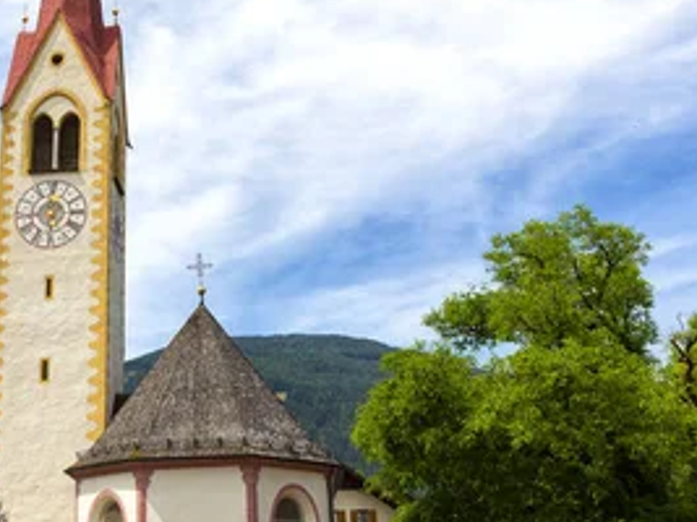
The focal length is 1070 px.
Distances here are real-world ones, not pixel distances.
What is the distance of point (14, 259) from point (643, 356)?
1957 centimetres

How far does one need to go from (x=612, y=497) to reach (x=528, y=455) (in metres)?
2.53

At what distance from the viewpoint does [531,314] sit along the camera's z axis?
31122mm

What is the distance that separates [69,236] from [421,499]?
14.0 metres

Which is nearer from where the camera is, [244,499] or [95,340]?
[244,499]

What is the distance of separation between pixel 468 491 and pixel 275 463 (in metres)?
5.26

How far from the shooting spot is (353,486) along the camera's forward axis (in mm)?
67763

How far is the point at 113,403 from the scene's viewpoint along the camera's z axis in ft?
109

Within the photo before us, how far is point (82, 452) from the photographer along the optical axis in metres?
30.8

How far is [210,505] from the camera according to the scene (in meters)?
26.8

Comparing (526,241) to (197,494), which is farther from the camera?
(526,241)

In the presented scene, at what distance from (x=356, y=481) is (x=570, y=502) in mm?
38472

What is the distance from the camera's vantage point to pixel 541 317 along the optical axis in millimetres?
31084

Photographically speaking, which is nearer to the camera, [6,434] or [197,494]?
[197,494]

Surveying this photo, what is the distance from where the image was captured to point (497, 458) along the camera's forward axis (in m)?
28.0

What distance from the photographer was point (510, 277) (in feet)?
109

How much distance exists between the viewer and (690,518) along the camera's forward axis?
89.4 feet

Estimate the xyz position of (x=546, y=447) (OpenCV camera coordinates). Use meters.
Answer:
(4.86, 4.63, 27.93)

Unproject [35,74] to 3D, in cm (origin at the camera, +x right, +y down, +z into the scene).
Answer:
(-1110, -663, 3674)

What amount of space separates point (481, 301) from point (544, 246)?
8.02ft

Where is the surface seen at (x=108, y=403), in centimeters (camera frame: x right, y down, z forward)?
(-737, 438, 3244)
